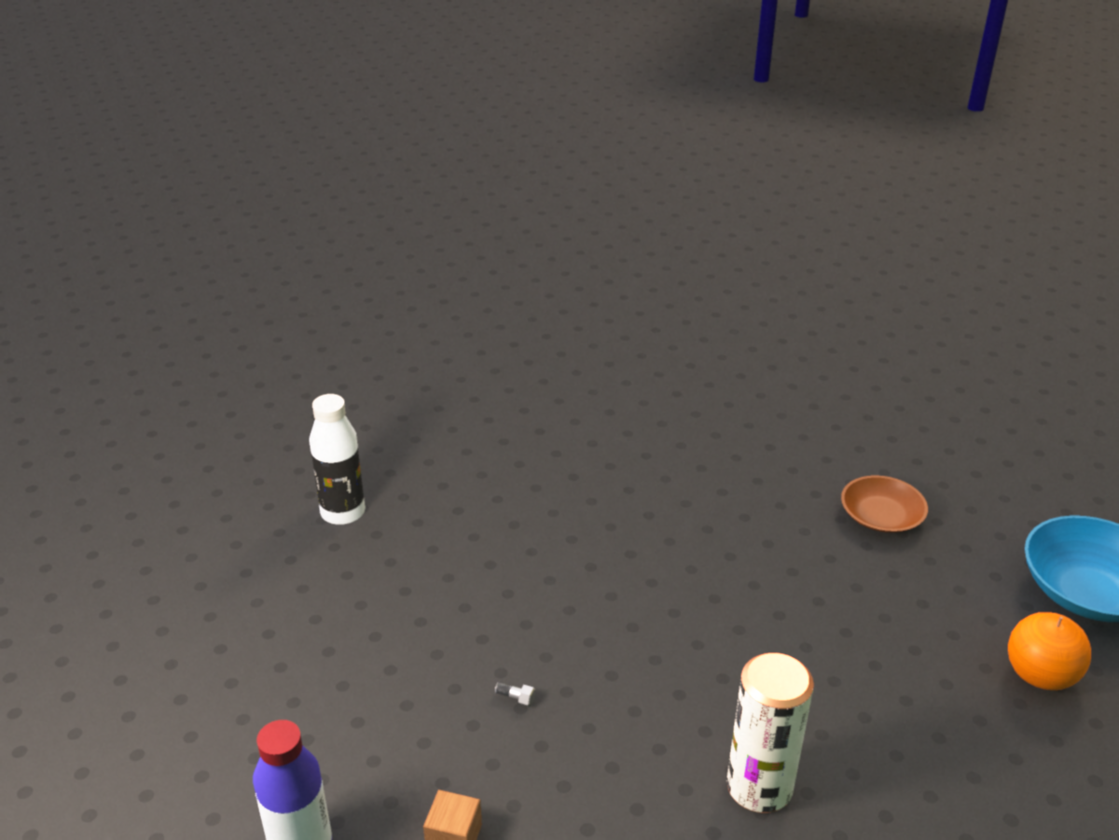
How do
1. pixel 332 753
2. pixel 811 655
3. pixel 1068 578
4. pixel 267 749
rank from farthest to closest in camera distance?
1. pixel 1068 578
2. pixel 811 655
3. pixel 332 753
4. pixel 267 749

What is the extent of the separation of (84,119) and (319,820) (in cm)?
154.7

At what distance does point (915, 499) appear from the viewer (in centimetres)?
124.9

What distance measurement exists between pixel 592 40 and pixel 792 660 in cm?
173.4

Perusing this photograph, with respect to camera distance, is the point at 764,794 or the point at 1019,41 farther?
the point at 1019,41

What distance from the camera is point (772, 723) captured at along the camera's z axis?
35.11 inches

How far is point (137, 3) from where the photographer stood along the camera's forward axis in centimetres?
254.2

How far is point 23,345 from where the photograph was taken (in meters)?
1.494

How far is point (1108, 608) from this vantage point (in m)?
1.137

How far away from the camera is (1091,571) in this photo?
1.177 m

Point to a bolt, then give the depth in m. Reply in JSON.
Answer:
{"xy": [518, 693], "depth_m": 1.042}

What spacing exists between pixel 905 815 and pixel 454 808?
35.8 centimetres

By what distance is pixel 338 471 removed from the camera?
3.913ft

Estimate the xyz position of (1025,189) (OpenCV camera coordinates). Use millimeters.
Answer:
(716, -355, 1857)

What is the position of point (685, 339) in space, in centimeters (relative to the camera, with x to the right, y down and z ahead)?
(15.8, -10.1, 151.3)

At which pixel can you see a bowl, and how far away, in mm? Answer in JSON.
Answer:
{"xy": [884, 503], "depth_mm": 1257}

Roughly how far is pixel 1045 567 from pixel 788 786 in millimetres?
399

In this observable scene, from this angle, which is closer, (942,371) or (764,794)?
(764,794)

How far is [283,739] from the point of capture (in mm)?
847
